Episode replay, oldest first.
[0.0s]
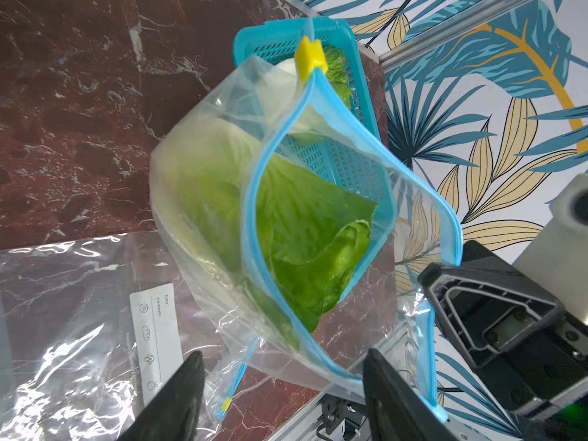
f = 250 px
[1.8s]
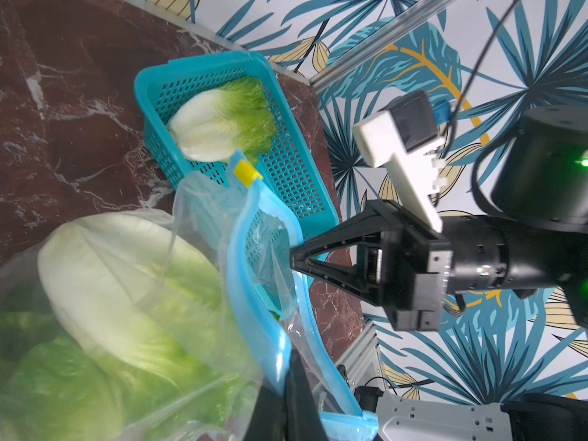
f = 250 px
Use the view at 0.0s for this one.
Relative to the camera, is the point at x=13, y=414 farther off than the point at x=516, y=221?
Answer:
no
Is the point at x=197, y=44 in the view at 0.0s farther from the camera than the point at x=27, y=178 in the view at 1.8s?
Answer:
yes
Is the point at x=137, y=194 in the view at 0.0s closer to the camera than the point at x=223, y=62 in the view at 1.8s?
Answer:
yes
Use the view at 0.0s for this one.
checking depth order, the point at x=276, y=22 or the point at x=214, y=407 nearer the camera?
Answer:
the point at x=276, y=22
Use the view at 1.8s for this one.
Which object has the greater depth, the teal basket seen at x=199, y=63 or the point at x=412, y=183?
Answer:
the teal basket seen at x=199, y=63
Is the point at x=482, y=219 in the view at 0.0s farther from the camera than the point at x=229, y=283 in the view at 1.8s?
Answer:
yes
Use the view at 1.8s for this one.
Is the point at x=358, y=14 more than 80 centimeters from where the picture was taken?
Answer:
no
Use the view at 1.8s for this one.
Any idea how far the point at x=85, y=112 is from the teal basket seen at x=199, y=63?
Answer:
roughly 15.8 centimeters
